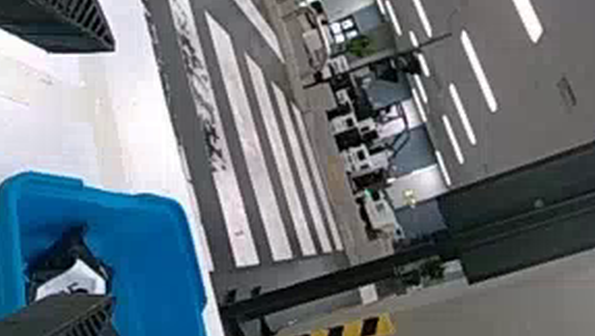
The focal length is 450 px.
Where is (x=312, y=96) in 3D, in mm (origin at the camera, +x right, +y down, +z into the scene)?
(226, -1174, 7427)

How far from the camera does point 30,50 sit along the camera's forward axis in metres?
0.459

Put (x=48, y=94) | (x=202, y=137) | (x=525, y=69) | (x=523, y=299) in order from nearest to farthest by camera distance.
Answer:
1. (x=48, y=94)
2. (x=523, y=299)
3. (x=202, y=137)
4. (x=525, y=69)

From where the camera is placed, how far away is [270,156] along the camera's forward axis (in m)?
4.322

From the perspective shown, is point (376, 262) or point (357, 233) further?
point (357, 233)

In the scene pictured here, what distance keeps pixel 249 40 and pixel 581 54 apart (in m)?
3.273

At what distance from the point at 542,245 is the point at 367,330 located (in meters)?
1.040

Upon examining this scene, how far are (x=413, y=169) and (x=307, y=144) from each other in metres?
3.398

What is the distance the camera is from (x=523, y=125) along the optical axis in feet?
18.018

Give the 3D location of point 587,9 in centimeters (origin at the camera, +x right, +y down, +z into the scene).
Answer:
(207.8, -114.0, 331.3)

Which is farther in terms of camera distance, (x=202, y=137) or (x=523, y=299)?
(x=202, y=137)

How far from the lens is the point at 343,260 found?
248.67 inches

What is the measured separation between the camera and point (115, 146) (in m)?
0.546

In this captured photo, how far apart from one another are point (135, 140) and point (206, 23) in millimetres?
3401

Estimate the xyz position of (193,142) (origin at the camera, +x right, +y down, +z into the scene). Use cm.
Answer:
(-63.2, -15.7, 270.9)

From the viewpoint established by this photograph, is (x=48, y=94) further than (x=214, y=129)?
No

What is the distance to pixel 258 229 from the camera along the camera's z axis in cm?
329.7

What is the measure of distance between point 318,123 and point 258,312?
6.128m

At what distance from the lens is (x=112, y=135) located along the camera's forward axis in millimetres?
551

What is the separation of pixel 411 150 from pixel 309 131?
3.002 m

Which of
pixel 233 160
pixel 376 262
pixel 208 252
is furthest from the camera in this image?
pixel 233 160

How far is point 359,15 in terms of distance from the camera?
25.751 feet

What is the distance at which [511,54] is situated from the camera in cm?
511.0
